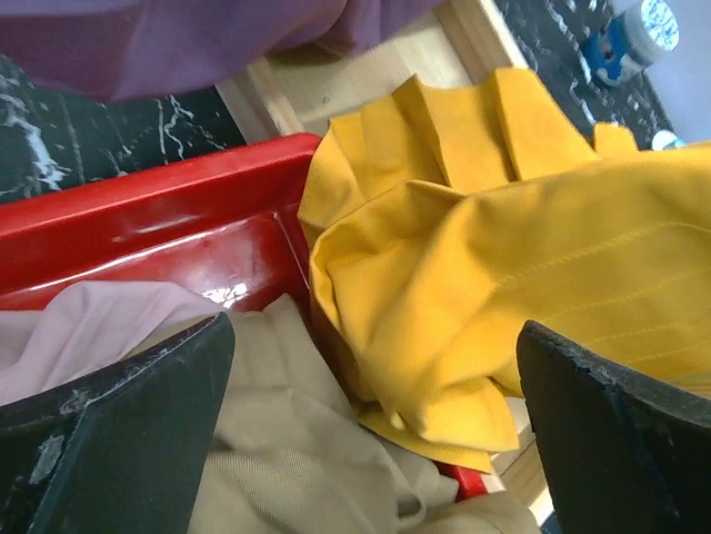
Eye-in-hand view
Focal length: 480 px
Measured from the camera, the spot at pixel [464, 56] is 42.5 centimeters away.
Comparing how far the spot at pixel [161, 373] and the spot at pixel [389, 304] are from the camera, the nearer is the spot at pixel [161, 373].
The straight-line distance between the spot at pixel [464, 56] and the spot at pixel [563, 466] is 39.7 centimeters.
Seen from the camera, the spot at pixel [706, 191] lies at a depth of 16.7 centimeters.
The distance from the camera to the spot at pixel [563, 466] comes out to 10.8 centimeters.
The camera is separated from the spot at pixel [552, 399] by 11.5 centimeters.
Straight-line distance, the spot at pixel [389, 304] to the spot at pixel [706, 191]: 12.9 centimeters.
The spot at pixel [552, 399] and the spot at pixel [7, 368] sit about 22.6 centimeters from each other.
